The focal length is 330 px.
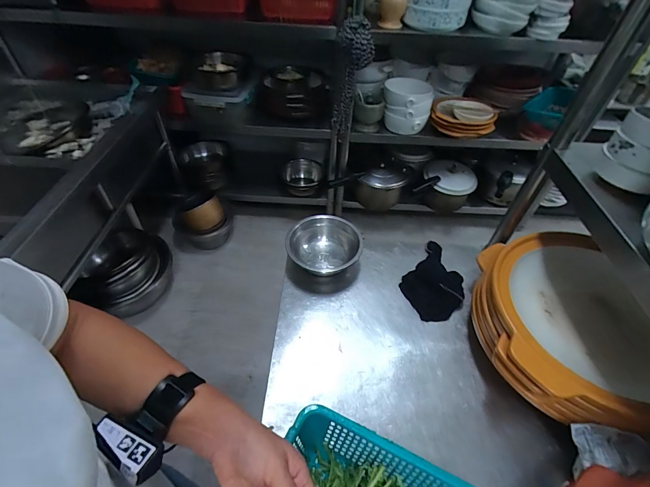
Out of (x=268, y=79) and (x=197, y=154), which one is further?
(x=197, y=154)

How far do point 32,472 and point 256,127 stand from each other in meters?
1.609

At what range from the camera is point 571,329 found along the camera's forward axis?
595 mm

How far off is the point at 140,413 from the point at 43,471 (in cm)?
16.0

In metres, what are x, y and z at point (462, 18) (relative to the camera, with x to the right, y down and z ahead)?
(0.531, -0.870, 1.278)

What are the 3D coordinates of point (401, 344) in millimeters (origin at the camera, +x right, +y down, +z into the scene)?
(154, 204, 669)

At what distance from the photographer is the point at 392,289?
75.7cm

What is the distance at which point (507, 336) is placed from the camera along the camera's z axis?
537 millimetres

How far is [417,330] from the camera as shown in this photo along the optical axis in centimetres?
69.1

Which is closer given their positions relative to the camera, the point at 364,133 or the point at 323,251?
the point at 323,251

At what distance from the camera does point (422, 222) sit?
2036 millimetres

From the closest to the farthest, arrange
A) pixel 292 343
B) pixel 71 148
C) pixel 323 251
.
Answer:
pixel 292 343
pixel 323 251
pixel 71 148

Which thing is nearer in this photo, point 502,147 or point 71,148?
point 71,148

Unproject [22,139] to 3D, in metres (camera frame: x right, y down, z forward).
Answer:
(-1.067, -0.369, 1.167)

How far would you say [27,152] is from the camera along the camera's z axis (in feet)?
3.717

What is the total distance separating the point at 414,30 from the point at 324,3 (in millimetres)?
364

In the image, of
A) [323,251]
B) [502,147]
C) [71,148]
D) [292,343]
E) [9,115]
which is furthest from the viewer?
[502,147]

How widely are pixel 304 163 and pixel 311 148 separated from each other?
98mm

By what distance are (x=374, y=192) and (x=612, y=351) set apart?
1.360 m

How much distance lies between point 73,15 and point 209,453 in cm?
177.4

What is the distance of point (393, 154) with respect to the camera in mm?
1850

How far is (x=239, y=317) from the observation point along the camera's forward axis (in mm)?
1578

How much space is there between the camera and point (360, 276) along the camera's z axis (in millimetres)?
773
